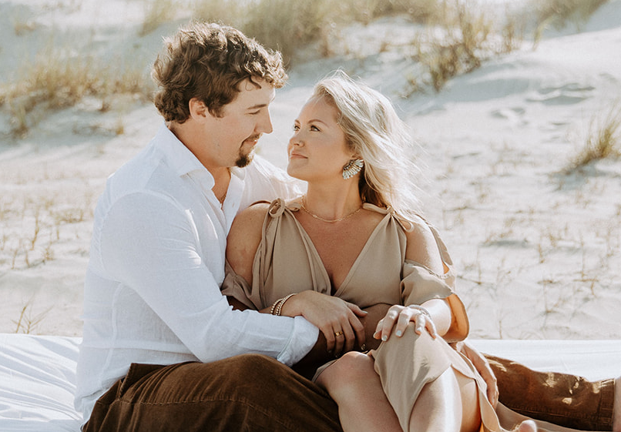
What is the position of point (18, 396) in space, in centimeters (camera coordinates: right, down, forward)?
(-100, 62, 357)

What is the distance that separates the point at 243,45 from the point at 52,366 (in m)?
1.60

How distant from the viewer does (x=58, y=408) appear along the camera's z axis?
11.6ft

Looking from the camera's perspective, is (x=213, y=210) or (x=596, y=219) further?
(x=596, y=219)

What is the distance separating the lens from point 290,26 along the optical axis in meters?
12.0

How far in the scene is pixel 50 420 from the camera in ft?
10.9

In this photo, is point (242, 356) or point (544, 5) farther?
point (544, 5)

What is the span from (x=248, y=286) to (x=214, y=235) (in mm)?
235

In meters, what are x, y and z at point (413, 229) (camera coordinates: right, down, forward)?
(0.33, 0.04, 3.24)

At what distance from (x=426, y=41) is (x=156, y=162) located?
9149mm

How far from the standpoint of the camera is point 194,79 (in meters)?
3.00

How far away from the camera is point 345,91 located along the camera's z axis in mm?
3177

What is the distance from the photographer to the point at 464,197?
792cm

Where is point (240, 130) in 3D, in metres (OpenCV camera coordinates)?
(-0.21, -0.26, 3.05)

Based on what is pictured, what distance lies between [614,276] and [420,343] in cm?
351

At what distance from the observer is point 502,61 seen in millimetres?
11338

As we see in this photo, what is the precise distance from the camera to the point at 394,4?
13.3 meters

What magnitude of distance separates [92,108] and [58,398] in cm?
752

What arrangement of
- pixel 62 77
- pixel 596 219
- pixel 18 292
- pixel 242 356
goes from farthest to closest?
pixel 62 77 > pixel 596 219 > pixel 18 292 > pixel 242 356

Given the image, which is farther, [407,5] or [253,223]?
[407,5]

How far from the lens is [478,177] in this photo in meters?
8.42

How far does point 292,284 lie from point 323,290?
0.33 ft

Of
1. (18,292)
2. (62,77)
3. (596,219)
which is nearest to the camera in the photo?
(18,292)
